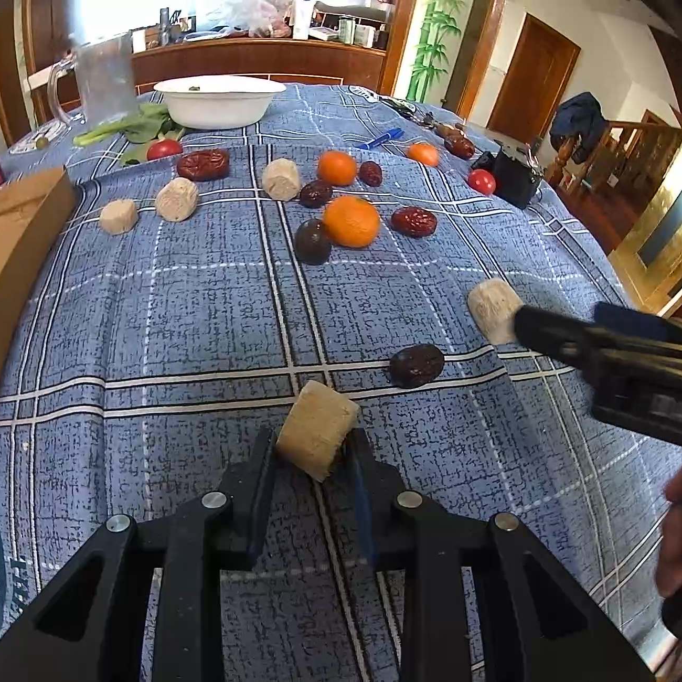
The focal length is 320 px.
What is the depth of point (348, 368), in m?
0.151
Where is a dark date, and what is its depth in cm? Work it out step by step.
Position in the image: (416, 365)
Edges: (413, 345), (420, 386)
Size in the image = sqrt((420 - 413)**2 + (386 - 345)**2) = 42 px
Physical size ~ 1.9 cm
Depth = focal length * physical size / size in the image = 320 * 1.9 / 42 = 14.5 cm
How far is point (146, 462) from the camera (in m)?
0.116
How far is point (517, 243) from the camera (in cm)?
23.1
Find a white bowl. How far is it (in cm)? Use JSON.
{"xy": [218, 100], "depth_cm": 23.8}
